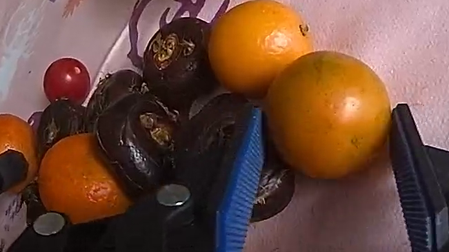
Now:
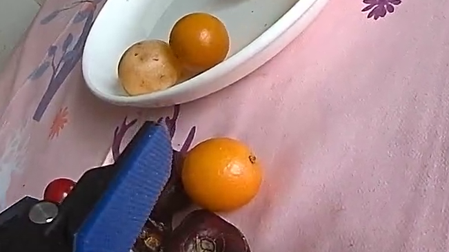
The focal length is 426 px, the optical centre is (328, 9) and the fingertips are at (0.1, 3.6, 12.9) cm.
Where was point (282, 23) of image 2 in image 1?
out of view
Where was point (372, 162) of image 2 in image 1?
out of view
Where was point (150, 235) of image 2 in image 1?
[159, 125]
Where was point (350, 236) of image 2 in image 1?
[427, 141]
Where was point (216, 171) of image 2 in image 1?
[255, 41]
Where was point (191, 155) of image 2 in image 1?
[222, 23]
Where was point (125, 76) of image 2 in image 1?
out of view
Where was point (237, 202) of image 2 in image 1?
[279, 82]
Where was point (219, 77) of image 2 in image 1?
out of view
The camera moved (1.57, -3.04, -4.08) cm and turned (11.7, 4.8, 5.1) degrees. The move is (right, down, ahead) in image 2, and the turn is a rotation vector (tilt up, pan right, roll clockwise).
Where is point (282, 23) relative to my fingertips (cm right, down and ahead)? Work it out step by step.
Same point in image 1: out of view, so can't triangulate
Estimated depth ≈ 21.5 cm
Right of the camera = (x - centre x) * depth / focal length = (282 - 328) * 21.5 / 426 = -2.3 cm
Down from the camera = (y - centre y) * depth / focal length = (23 - 9) * 21.5 / 426 = 0.7 cm
Offset = (right, down, depth) - fingertips = (-2.3, 0.7, 21.5) - (0.1, 3.6, 12.9) = (-2.4, -2.9, 8.6) cm
Between the fingers? no
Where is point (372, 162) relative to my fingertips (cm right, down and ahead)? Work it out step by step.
Same point in image 1: out of view, so can't triangulate
Estimated depth ≈ 17.7 cm
Right of the camera ≈ 1.9 cm
Down from the camera ≈ 6.7 cm
Offset = (right, down, depth) - fingertips = (1.9, 6.7, 17.7) - (0.1, 3.6, 12.9) = (1.8, 3.1, 4.8) cm
Between the fingers? no
